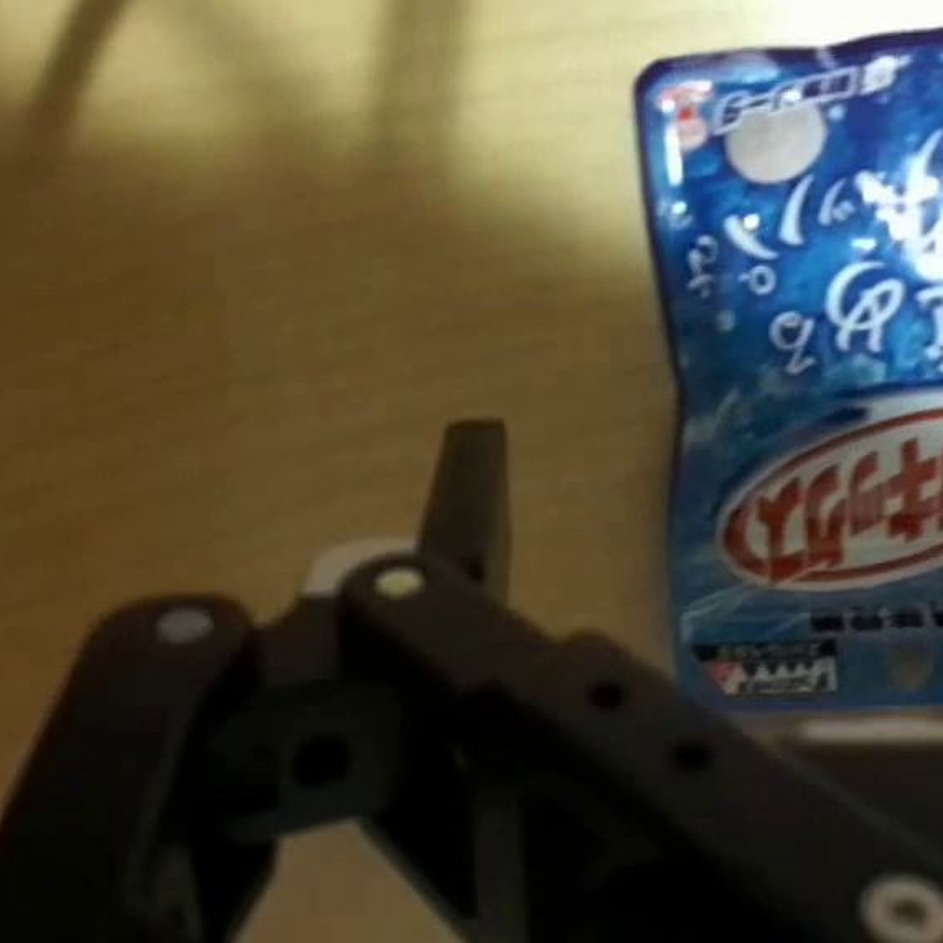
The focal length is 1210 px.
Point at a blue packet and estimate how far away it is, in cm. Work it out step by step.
Position in the image: (907, 487)
Edge pixels: (864, 40), (922, 705)
Apparent size = √((922 − 864)² + (705 − 40)²) = 668 px
Real size ≈ 12.0 cm
Distance = focal length × real size / apparent size = 1210 × 12.0 / 668 = 21.7 cm
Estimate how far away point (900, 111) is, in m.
0.212
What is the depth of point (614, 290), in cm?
22.8
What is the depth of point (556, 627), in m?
0.235
